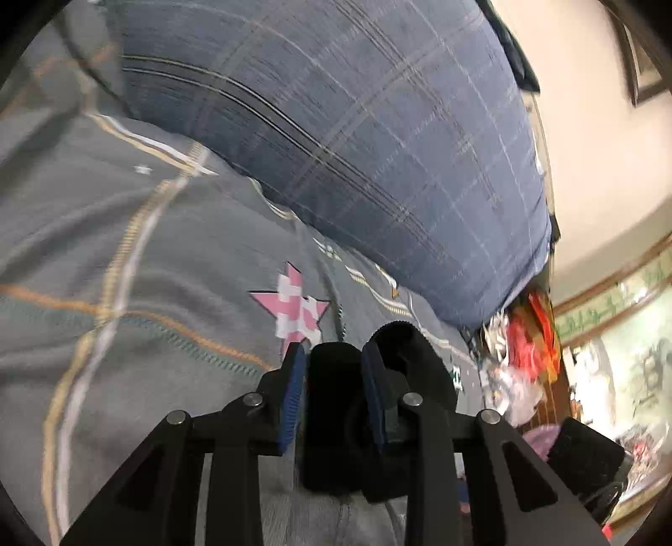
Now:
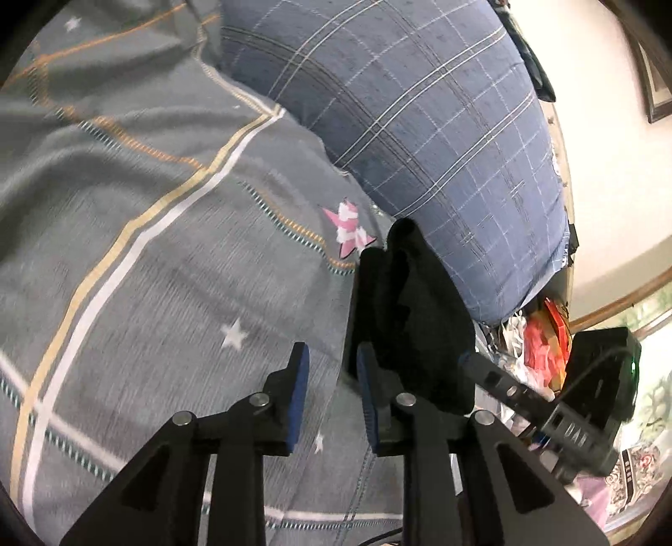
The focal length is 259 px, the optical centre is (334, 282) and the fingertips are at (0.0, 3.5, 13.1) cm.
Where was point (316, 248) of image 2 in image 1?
[251, 370]
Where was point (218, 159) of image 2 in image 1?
[109, 288]
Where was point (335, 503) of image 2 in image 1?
out of view
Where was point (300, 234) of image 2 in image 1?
[228, 357]
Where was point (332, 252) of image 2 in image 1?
[270, 361]
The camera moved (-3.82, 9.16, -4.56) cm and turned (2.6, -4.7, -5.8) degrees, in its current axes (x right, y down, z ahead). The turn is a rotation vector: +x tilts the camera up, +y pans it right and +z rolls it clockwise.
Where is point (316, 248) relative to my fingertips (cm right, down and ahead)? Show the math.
Same point in image 1: (251, 370)
Lens distortion: small
Corrected for the turn = (251, 370) rotated by (-2.6, 4.7, 5.8) degrees = (264, 373)
Shift in y = 373 - 248 = 125 px
Pixels from centre = 373 - 282 = 91 px
Depth = (focal length * move down - pixels from centre * move ahead) / shift = (259 * 9.16 - 91 * (-4.56)) / 125 = (2372.44 - (-414.96)) / 125 = 2787.4 / 125 = 22.3 cm
Right of the camera = (x - centre x) * depth / focal length = (316 - 334) * 22.3 / 259 = -1.5 cm
Down from the camera = (y - centre y) * depth / focal length = (248 - 282) * 22.3 / 259 = -2.9 cm
Offset = (right, down, depth) - fingertips = (-1.5, -2.9, 22.3) - (0.0, 3.5, 13.1) = (-1.5, -6.4, 9.2) cm
Is that point where the fingertips would close? no
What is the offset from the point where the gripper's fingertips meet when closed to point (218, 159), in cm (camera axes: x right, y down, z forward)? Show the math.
Same point in image 1: (109, 288)
Lens distortion: too large to triangulate
Depth: about 17.0 cm
Right of the camera: about -9.0 cm
Down from the camera: about -9.6 cm
Offset = (right, down, depth) - fingertips = (-9.0, -9.6, 17.0) - (0.0, 3.5, 13.1) = (-9.0, -13.1, 3.9) cm
Is that point where the fingertips would close? no
